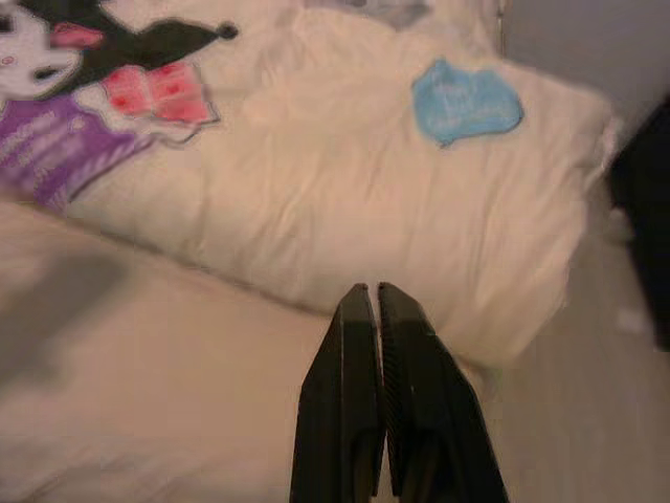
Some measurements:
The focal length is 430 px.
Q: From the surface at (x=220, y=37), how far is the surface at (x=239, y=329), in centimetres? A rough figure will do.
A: The distance is about 26 cm.
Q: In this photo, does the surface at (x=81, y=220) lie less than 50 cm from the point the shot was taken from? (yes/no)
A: yes
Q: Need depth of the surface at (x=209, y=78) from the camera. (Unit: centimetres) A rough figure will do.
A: Roughly 35 cm from the viewpoint.
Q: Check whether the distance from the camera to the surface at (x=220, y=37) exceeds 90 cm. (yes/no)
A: no
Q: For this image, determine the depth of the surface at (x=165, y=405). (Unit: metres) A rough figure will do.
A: The surface at (x=165, y=405) sits about 0.28 m away.
